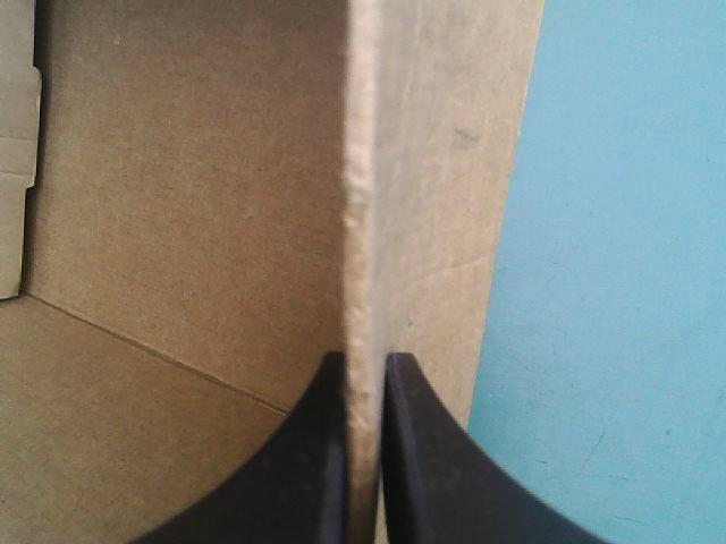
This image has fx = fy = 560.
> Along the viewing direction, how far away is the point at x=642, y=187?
0.356 meters
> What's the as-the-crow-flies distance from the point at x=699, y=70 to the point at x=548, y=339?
0.196 meters
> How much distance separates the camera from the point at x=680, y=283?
0.343 meters
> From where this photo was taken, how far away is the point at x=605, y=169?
0.362 meters
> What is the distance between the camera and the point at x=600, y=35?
0.376 meters
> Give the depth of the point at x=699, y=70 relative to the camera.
0.359 meters
